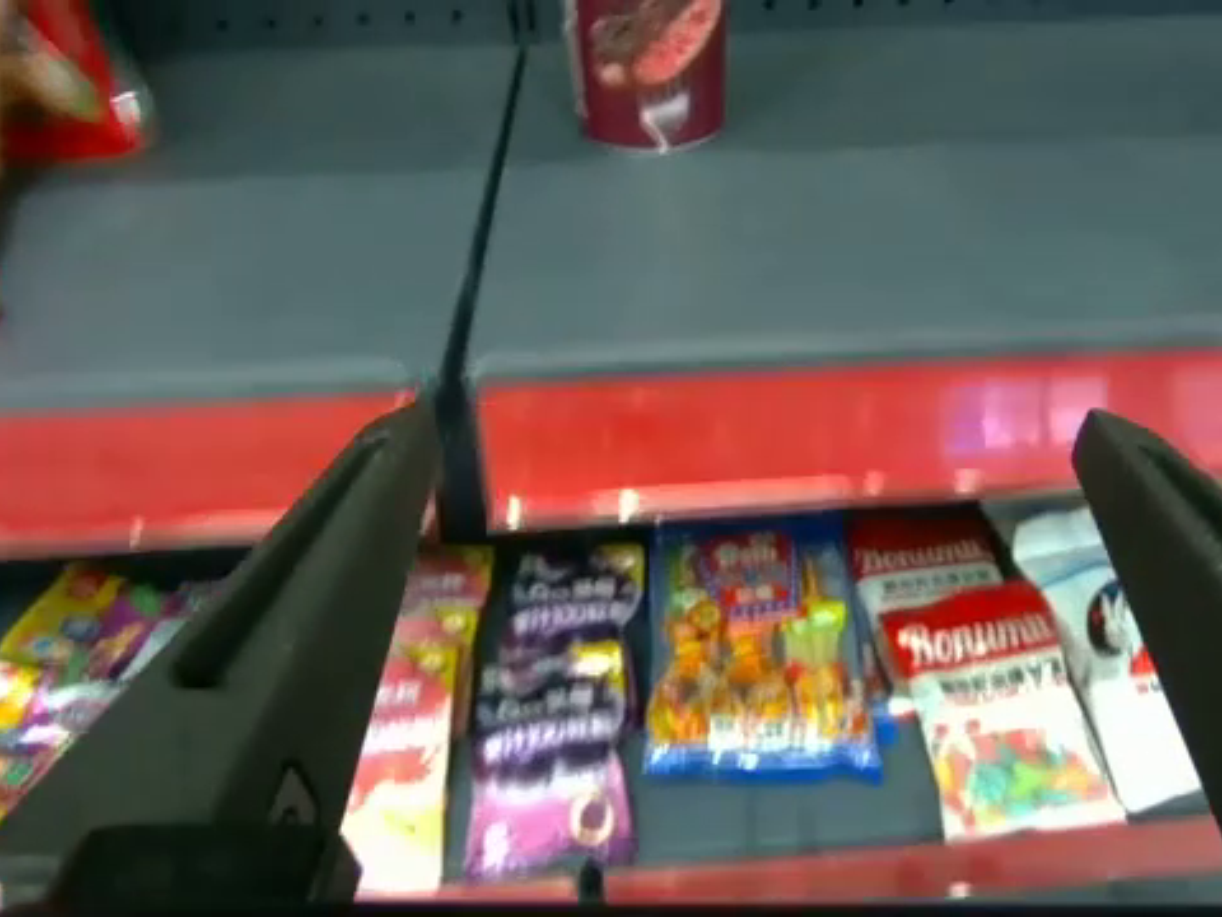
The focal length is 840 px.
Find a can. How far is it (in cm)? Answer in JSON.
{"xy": [645, 42], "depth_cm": 32.2}
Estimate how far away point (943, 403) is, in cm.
25.2
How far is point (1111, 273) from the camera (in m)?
0.281
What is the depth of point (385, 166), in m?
0.353
